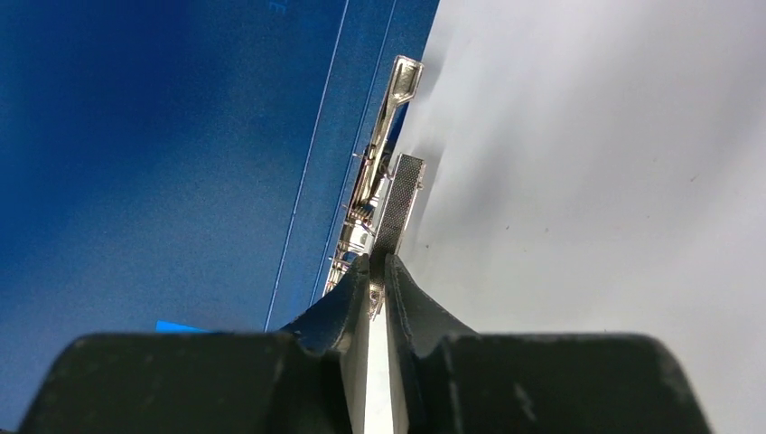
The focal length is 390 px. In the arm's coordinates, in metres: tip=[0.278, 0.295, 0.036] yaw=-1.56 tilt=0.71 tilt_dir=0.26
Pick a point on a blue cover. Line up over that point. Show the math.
Blue cover: at (190, 108)
Where the gripper would land: (390, 245)
Error right in the image: about -0.093 m
Error up in the image: about 0.061 m
Image right, in the arm's axes = (cos(yaw), sin(yaw)) = (cos(-1.56), sin(-1.56)) = (0.011, -1.000)
Image up, in the arm's axes = (-sin(yaw), cos(yaw)) = (1.000, 0.011)
Move = error right * image right + error up * image up = -0.093 * (0.011, -1.000) + 0.061 * (1.000, 0.011) = (0.060, 0.094) m
Goal = tip + move = (0.278, 0.295) + (0.060, 0.094) = (0.338, 0.389) m
Distance to move = sqrt(0.060^2 + 0.094^2) = 0.112 m
Lined up to begin with (within 0.02 m)? 0.112 >= 0.02, so no
